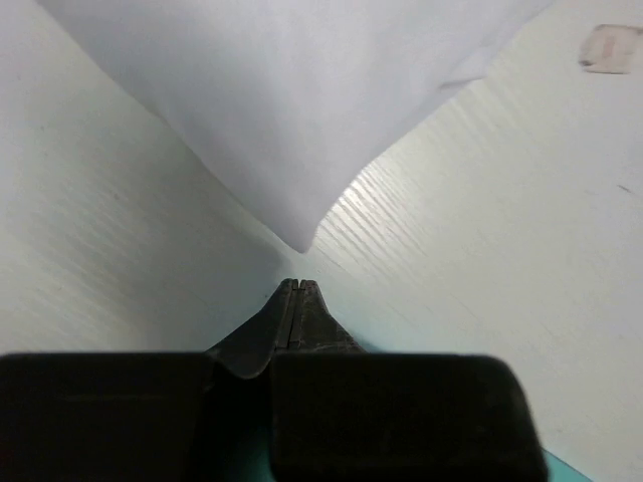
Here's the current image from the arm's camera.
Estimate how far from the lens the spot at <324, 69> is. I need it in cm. 13.0 centimetres
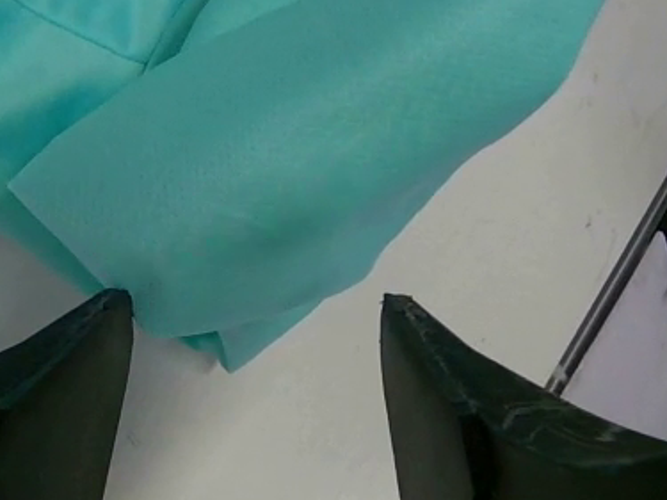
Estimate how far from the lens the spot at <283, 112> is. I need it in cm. 15.7 centimetres
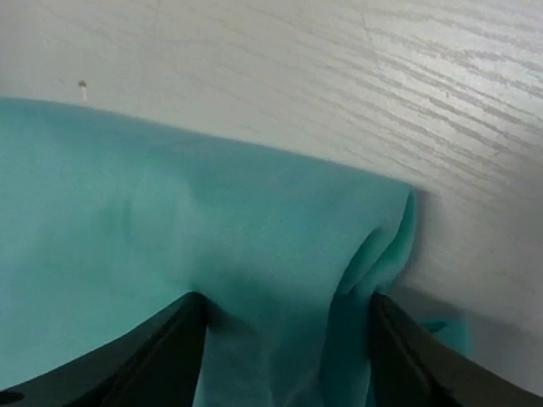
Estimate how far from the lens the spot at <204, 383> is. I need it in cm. 14.7 centimetres
